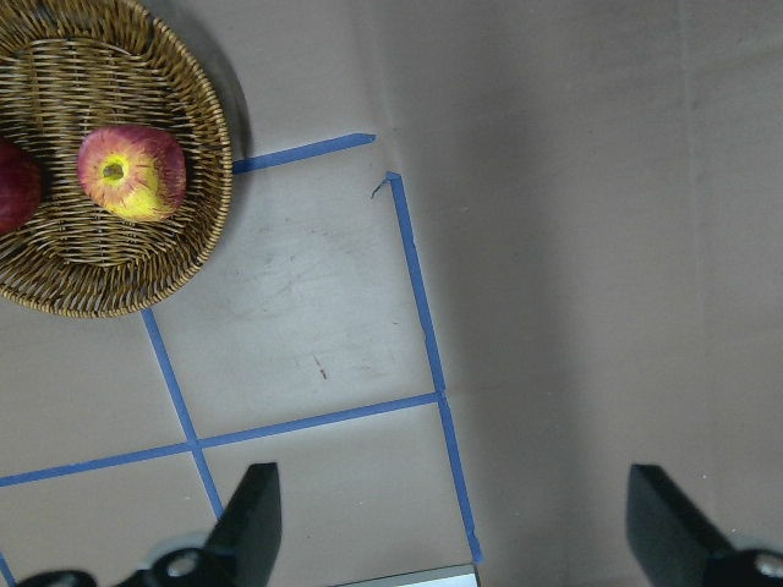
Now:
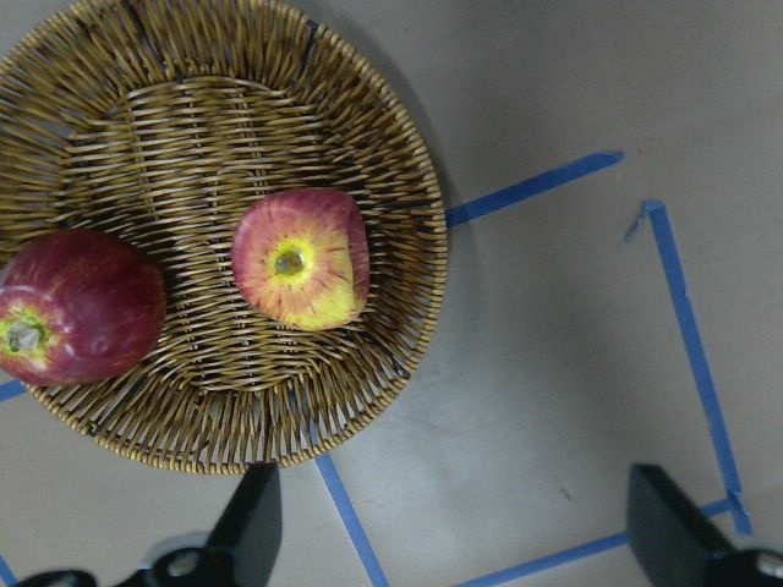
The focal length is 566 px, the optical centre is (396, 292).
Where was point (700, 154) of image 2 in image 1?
[424, 144]
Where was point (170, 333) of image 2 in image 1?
[46, 216]
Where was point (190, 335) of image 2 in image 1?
[60, 219]
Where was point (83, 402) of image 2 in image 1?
out of view
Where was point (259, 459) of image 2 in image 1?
[95, 309]
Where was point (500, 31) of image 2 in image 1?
[292, 38]
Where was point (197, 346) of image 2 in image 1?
[64, 228]
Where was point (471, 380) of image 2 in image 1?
[260, 282]
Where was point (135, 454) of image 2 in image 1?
[6, 293]
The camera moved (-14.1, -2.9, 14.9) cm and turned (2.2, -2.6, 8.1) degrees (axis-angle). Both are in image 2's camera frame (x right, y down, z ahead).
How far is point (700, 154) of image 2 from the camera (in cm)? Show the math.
In image 1: (424, 144)
Lens distortion: small
Corrected for the turn = (424, 144) rotated by (-2.2, 2.6, -8.1) degrees = (430, 162)
Shift in x = 430 - 700 = -270 px
Pixels from centre = 430 - 396 = 34 px
Depth = (focal length × move right - pixels from centre × move ahead) / shift = (566 × (-14.1) - 34 × 14.9) / (-270) = (-7980.6 - 506.6) / (-270) = -8487.2 / (-270) = 31.4 cm
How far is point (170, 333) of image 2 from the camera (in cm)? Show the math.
In image 1: (46, 216)
Lens distortion: small
Corrected for the turn = (46, 216) rotated by (-2.2, 2.6, -8.1) degrees = (76, 286)
Shift in x = 76 - 170 = -94 px
Pixels from centre = 76 - 396 = -320 px
Depth = (focal length × move right - pixels from centre × move ahead) / shift = (566 × (-14.1) - (-320) × 14.9) / (-94) = (-7980.6 - (-4768)) / (-94) = -3212.6 / (-94) = 34.2 cm
